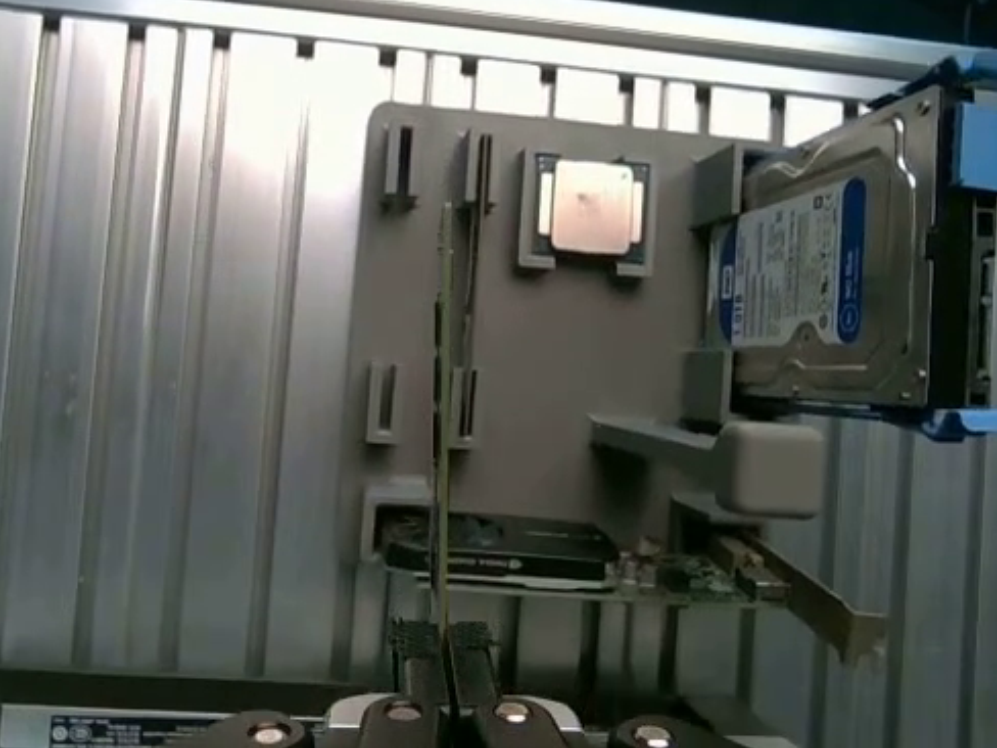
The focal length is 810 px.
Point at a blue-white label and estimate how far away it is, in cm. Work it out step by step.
Position in the image: (787, 264)
Endpoints: (787, 201), (787, 340)
Size in the image = 340 - 201 = 139 px
Actual size: about 5.6 cm
Depth = focal length * actual size / size in the image = 810 * 5.6 / 139 = 32.6 cm
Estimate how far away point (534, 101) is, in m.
0.395
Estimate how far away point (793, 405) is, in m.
0.318
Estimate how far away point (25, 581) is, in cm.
36.4
